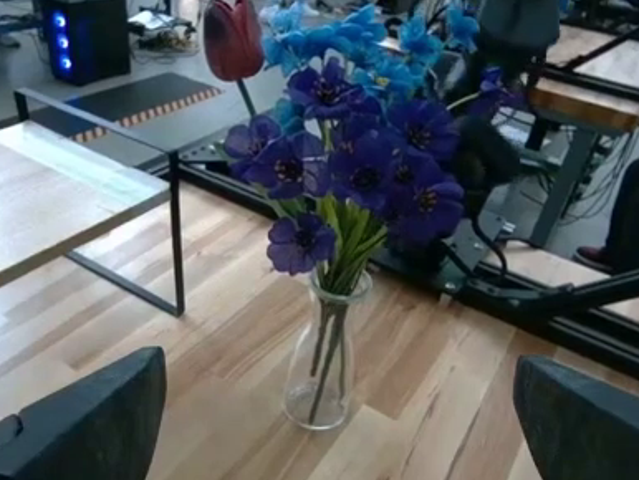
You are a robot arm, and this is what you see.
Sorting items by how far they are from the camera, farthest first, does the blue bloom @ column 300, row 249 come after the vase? yes
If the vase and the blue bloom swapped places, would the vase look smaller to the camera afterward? no
